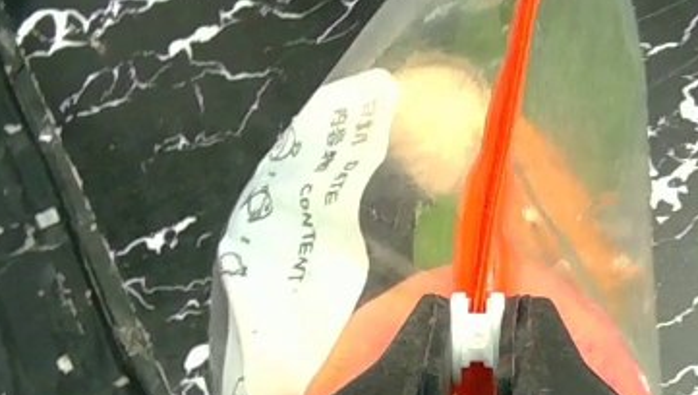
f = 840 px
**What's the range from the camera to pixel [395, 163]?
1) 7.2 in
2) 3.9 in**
1

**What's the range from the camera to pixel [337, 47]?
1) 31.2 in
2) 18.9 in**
2

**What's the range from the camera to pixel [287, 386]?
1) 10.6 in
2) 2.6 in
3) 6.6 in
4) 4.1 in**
3

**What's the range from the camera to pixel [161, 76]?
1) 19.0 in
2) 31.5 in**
1

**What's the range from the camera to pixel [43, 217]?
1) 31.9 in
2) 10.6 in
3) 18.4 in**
3

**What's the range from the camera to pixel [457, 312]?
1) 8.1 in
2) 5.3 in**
2

